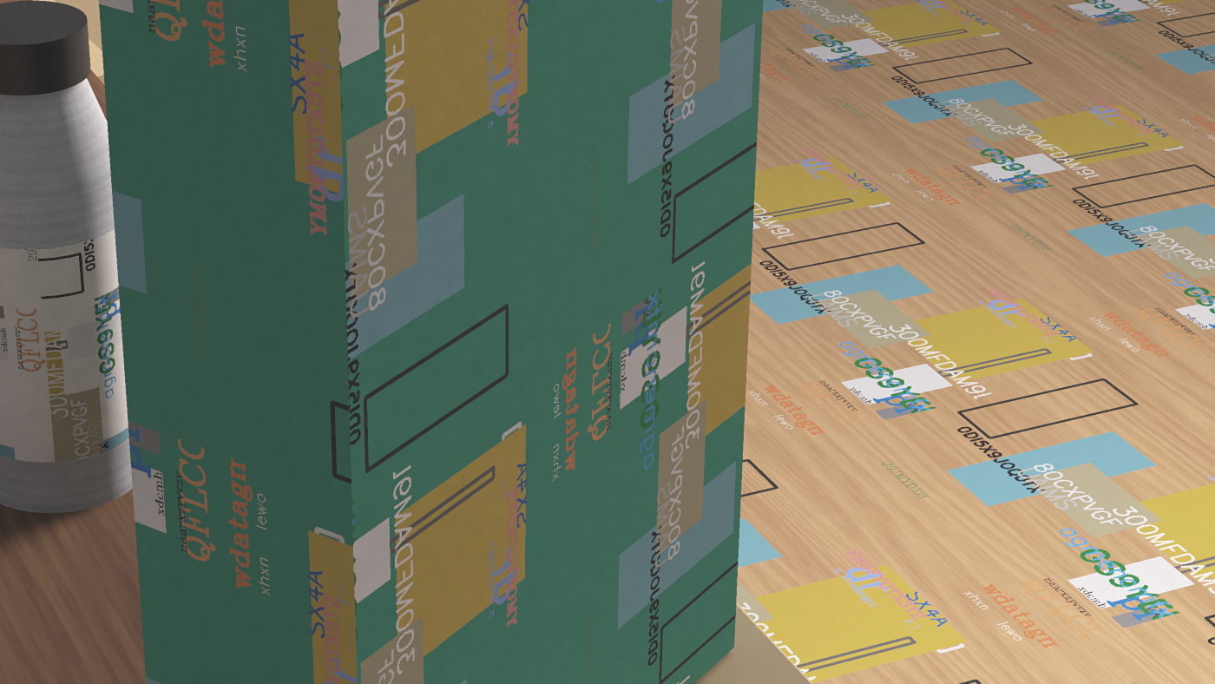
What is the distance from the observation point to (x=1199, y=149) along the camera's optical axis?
300.3cm

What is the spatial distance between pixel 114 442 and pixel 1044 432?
1795 mm

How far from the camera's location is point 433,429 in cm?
53.3

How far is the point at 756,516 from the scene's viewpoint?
7.598 feet

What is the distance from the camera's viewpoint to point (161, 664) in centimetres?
56.4

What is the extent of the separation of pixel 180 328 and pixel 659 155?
0.112 m

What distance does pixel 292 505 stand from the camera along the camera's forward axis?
52.5 centimetres

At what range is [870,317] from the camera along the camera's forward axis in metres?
2.640

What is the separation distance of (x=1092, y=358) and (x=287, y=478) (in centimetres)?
211.0

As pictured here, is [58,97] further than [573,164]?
Yes

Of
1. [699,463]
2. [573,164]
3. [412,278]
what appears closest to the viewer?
[412,278]

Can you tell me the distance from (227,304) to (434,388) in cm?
4.3

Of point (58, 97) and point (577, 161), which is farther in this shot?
point (58, 97)

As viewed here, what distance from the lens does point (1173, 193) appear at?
2902 millimetres

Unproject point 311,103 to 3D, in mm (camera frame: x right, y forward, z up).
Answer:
(-51, 484, 41)

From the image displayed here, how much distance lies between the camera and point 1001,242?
278.9 cm

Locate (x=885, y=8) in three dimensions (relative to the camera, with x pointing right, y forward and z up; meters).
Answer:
(0.330, 3.363, 0.396)

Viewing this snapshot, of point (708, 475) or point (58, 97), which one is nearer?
point (708, 475)

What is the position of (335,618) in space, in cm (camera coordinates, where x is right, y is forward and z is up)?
(-5.1, 53.0, -5.2)

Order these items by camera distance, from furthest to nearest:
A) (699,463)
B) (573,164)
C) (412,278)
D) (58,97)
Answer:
1. (58,97)
2. (699,463)
3. (573,164)
4. (412,278)

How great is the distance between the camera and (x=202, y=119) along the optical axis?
49.9 cm

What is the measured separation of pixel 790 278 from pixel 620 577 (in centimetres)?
210.5

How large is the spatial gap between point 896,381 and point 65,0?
1.550m
